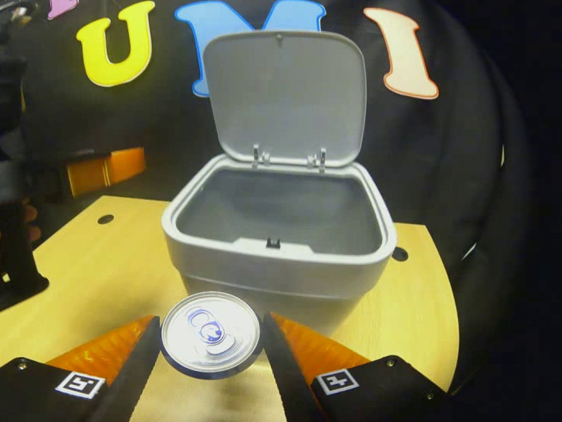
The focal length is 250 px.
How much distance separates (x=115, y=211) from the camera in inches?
24.32

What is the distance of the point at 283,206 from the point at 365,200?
0.441ft

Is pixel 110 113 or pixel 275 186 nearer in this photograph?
pixel 275 186

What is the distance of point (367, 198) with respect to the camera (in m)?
0.25

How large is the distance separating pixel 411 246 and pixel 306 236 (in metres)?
0.39

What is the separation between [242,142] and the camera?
1.012 feet

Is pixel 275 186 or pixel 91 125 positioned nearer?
pixel 275 186

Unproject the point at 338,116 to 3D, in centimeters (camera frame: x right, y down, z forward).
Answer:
(7.5, -12.5, 27.2)

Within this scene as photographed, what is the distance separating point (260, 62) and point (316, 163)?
0.514ft

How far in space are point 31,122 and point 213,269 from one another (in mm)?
935

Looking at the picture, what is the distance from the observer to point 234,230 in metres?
0.40

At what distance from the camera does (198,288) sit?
7.72 inches

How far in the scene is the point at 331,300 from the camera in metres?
0.18

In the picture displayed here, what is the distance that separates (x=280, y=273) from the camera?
16.8 centimetres

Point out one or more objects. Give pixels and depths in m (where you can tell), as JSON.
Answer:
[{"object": "wooden desk", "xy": [93, 279], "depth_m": 0.391}, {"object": "pop can", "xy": [210, 333]}, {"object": "grey bin", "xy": [279, 270], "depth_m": 0.167}]

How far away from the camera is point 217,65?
0.756ft

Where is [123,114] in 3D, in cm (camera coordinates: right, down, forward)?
(-38.9, -29.7, 50.5)

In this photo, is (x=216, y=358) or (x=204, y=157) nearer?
(x=216, y=358)
